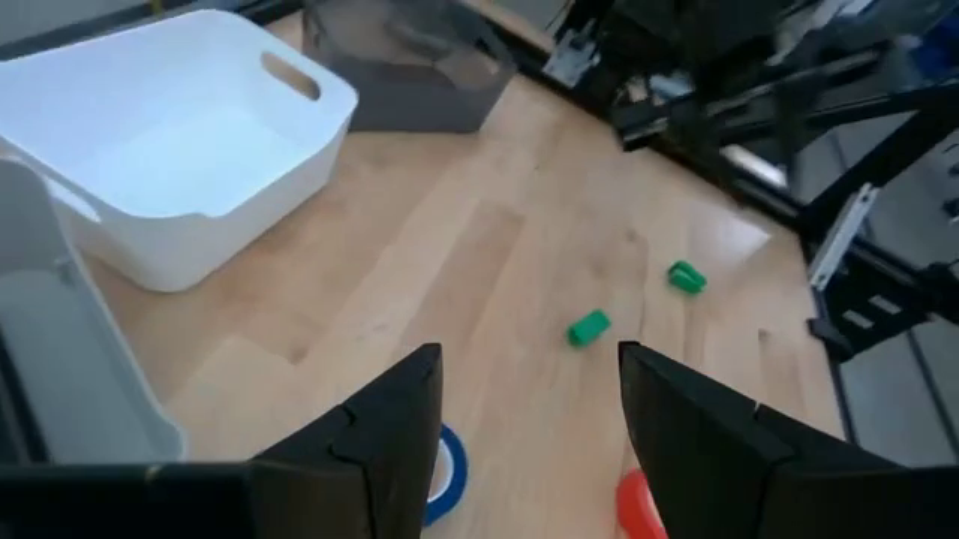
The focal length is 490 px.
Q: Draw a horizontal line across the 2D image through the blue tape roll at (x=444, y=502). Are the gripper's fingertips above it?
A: Yes.
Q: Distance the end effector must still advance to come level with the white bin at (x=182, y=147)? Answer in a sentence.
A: Only counting the approach direction, the white bin at (x=182, y=147) is forward of the fingertip plane by 287 mm.
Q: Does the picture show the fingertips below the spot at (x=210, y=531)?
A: No.
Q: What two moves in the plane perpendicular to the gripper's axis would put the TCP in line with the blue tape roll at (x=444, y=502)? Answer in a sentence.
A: The in-plane displacement from the gripper axis to the blue tape roll at (x=444, y=502) amounts to 32 mm left and 154 mm down.
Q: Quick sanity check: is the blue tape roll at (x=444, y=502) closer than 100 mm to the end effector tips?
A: No.
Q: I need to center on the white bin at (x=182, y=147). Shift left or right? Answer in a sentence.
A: For alignment with the white bin at (x=182, y=147), the direction of travel is left.
